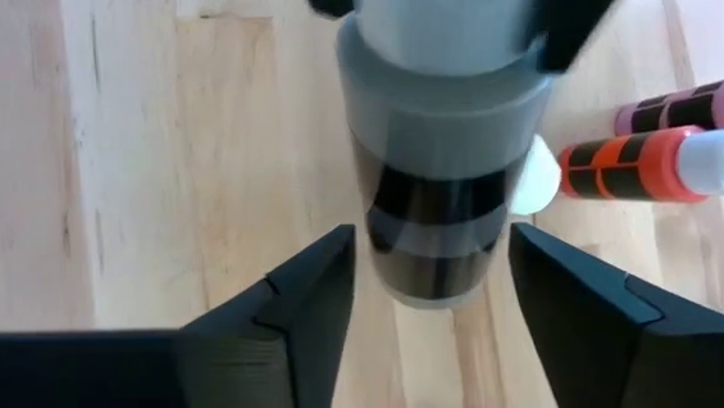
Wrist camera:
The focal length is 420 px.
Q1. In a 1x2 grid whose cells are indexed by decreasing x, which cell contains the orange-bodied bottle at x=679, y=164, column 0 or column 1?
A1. column 0

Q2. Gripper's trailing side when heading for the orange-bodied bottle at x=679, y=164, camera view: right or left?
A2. left

